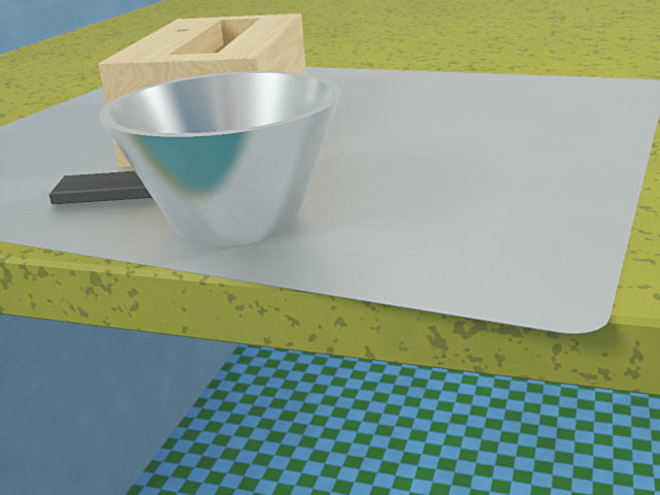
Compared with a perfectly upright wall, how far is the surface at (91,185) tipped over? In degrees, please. 89
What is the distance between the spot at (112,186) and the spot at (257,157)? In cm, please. 11.7
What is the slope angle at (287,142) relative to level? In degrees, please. 68
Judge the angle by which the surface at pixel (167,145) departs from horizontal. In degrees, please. 68
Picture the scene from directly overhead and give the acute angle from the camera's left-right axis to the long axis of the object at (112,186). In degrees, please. 1
